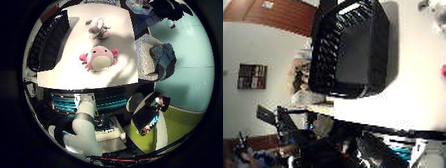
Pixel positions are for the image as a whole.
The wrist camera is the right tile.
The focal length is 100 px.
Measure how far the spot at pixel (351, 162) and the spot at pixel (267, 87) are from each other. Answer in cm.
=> Straight-line distance, the spot at pixel (351, 162) to the spot at pixel (267, 87): 230.8 centimetres.
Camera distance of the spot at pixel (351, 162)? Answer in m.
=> The distance from the camera to the spot at pixel (351, 162) is 1.150 metres.
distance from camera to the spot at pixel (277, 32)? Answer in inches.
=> From where the picture was taken, the spot at pixel (277, 32) is about 89.5 inches away.
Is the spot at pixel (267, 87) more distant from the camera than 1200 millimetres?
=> yes
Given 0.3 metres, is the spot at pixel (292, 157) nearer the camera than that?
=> no
